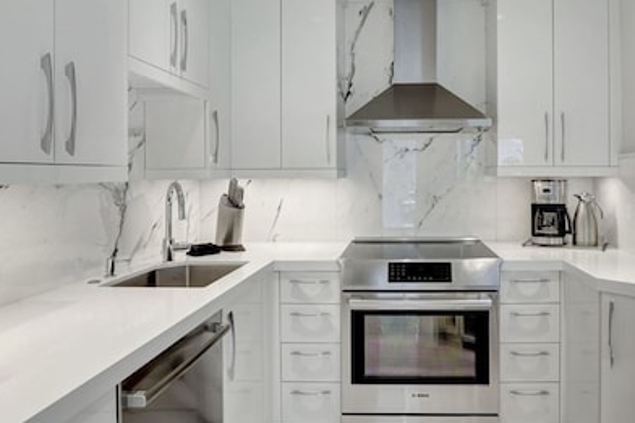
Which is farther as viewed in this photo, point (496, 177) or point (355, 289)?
point (496, 177)

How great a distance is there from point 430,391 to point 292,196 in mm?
1412

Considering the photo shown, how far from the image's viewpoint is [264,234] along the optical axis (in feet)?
9.53

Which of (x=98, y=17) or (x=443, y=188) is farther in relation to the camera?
(x=443, y=188)

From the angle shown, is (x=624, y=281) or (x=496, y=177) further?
(x=496, y=177)

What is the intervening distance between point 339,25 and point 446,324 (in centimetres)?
182

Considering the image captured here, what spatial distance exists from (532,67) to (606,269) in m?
1.17

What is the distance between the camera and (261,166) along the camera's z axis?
2565mm

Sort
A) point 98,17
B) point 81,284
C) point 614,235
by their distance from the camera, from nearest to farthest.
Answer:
1. point 98,17
2. point 81,284
3. point 614,235

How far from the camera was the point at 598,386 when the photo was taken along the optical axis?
5.70 feet

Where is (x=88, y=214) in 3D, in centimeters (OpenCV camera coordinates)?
(-90, 0, 196)

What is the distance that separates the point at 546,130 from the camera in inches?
87.4

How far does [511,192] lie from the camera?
8.51 feet

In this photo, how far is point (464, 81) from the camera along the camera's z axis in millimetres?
2605

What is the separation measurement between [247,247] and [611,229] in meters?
2.20

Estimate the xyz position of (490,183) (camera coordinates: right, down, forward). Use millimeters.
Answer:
(1115, -177, 2617)

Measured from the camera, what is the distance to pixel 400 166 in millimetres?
2721

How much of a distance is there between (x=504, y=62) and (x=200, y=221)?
208 centimetres

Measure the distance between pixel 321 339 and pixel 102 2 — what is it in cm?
167

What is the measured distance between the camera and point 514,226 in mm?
2604

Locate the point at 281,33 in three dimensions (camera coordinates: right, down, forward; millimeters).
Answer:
(-192, -1025, 2467)

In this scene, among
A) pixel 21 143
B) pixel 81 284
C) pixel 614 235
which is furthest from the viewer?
pixel 614 235

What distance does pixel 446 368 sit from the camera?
211 cm
